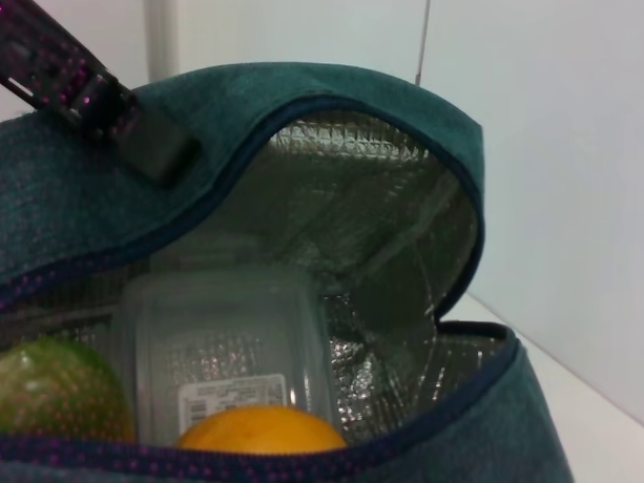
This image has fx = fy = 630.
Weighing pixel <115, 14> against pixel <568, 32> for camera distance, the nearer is pixel <568, 32>.
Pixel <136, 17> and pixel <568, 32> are 956 mm apart.
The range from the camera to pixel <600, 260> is 386 mm.
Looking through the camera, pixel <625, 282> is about 374 mm away.
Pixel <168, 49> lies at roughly 1118 mm from the camera.
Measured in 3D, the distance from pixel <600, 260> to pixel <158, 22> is 968 mm.
